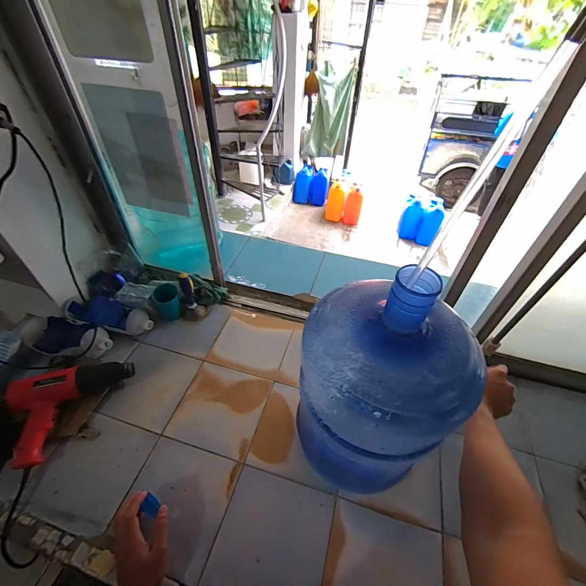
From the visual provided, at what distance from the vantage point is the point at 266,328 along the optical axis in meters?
0.923

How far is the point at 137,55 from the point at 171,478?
88.8cm

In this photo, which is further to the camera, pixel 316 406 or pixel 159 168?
pixel 159 168

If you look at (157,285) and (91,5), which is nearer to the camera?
(91,5)

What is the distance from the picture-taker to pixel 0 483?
2.041 feet

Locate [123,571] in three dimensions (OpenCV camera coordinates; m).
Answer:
(-0.274, 0.450, 0.489)

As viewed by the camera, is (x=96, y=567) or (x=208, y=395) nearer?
(x=96, y=567)

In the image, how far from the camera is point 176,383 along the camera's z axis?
794 millimetres

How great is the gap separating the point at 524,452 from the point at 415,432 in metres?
0.547

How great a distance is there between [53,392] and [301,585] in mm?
643

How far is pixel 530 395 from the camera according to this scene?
2.583 feet

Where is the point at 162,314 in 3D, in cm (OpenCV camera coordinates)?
(-39.5, 6.4, 91.5)

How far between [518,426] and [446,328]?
53.8 centimetres

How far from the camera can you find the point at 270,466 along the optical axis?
658mm

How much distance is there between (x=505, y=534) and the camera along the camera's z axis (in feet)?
0.993

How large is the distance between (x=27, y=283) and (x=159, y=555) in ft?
2.540

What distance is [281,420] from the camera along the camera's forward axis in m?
0.723

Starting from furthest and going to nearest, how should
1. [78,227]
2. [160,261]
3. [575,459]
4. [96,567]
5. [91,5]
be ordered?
[160,261], [78,227], [575,459], [91,5], [96,567]

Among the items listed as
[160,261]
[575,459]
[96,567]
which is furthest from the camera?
[160,261]

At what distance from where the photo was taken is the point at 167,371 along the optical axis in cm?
82.3

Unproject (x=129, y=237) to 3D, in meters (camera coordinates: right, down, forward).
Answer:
(-0.535, -0.180, 0.990)

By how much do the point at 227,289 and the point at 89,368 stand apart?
43.8 cm

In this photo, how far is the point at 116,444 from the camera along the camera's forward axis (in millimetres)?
686
